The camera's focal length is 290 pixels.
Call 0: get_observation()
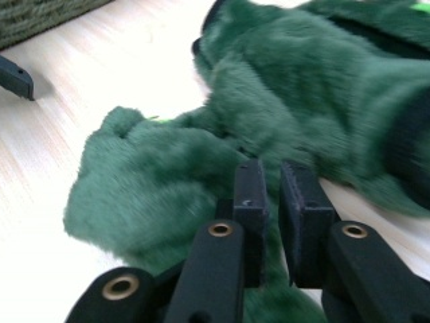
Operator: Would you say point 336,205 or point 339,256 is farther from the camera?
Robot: Point 336,205.
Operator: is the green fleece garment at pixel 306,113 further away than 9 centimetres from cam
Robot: Yes.
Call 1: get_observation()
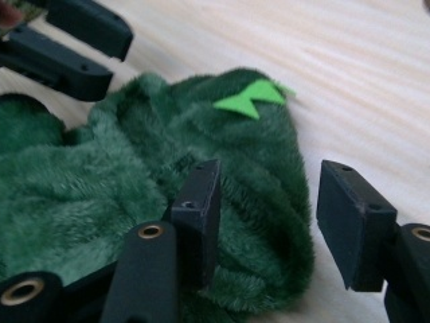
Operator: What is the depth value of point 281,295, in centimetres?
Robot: 10.8 centimetres.
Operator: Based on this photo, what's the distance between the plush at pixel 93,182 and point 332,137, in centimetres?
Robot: 11.8 centimetres.
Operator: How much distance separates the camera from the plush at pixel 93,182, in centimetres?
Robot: 11.9 centimetres.
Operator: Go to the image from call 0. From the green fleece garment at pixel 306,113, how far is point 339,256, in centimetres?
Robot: 9.0 centimetres.
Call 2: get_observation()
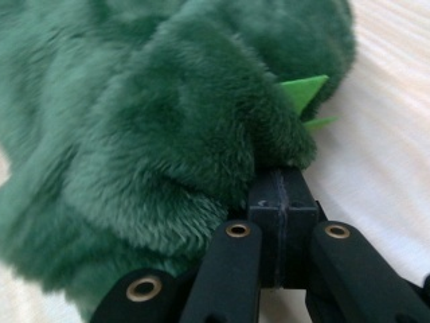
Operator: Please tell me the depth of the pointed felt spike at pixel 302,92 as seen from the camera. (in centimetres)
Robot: 9.0 centimetres.
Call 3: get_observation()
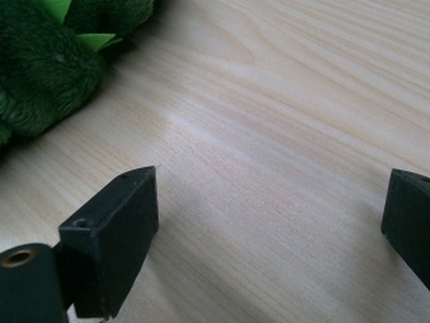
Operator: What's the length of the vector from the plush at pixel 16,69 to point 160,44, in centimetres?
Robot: 6.7 centimetres.
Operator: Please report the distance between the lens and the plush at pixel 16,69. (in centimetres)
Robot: 11.0 centimetres.
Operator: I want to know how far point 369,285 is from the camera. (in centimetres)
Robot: 9.0 centimetres.
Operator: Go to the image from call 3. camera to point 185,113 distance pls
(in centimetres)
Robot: 13.0 centimetres.
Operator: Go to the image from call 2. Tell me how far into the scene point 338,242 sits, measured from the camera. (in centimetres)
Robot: 6.4 centimetres.
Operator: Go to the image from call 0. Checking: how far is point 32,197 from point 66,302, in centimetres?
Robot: 6.9 centimetres.
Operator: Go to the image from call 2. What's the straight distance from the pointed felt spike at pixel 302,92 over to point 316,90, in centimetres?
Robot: 0.6 centimetres.
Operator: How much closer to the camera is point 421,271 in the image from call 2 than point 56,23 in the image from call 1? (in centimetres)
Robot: 6.6 centimetres.
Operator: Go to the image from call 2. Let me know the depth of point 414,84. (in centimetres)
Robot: 13.2 centimetres.
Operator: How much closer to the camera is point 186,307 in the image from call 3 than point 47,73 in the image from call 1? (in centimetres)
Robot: 4.3 centimetres.
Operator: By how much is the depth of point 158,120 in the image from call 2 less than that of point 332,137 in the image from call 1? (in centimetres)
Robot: 7.7 centimetres.
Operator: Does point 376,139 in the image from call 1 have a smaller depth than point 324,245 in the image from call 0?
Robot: No.
